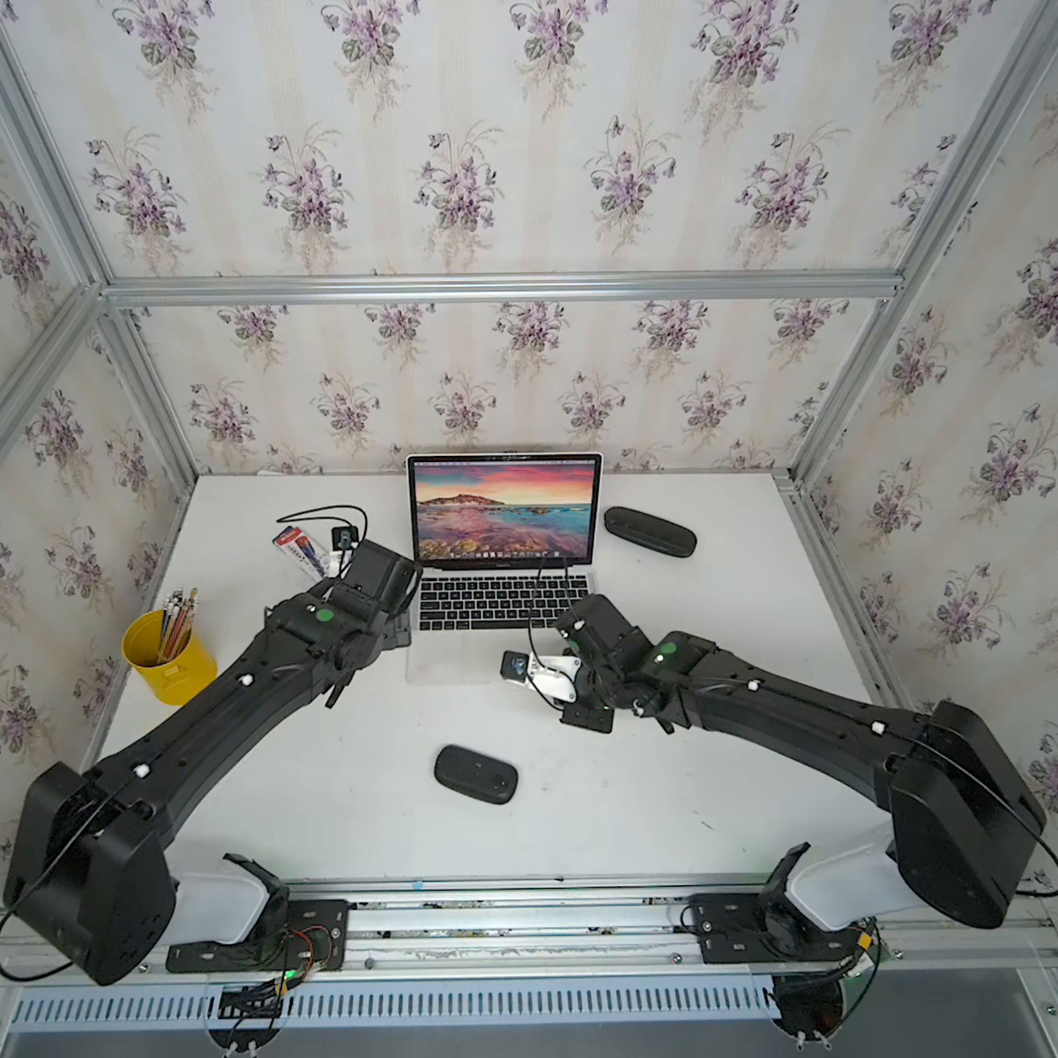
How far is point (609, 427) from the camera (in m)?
1.204
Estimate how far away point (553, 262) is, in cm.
97.5
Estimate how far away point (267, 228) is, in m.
0.923
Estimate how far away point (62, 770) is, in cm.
42.8
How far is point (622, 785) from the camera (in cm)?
86.1
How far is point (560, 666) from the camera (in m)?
0.763
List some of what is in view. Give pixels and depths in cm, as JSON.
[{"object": "pencils in cup", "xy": [182, 605], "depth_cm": 83.7}, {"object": "black oblong case", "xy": [660, 534], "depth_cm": 110.3}, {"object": "yellow pencil cup", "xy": [139, 638], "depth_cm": 89.4}]
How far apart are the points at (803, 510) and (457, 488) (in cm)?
69.3
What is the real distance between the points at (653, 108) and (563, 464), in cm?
47.7
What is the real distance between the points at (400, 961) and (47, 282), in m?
0.971
